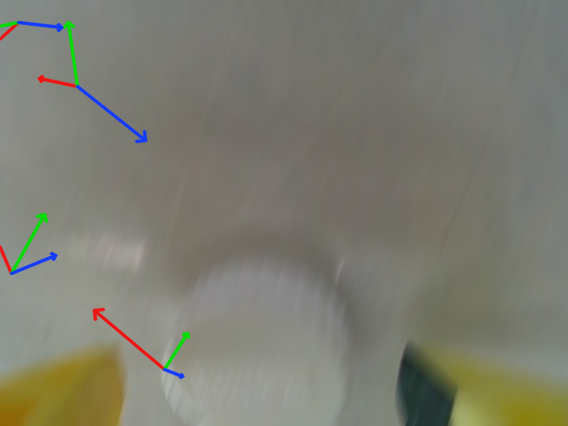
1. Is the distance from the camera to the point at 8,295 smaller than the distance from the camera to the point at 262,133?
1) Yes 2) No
2)
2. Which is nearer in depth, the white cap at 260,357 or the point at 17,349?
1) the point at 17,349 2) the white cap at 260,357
2)
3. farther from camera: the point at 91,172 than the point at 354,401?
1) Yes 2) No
2)
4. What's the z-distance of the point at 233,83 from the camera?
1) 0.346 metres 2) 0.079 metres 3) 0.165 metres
2)
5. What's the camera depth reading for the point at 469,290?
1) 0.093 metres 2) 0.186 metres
1)
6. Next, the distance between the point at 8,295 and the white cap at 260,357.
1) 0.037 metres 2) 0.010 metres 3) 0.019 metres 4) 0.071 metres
4)
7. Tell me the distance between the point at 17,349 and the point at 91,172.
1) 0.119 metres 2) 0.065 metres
2)
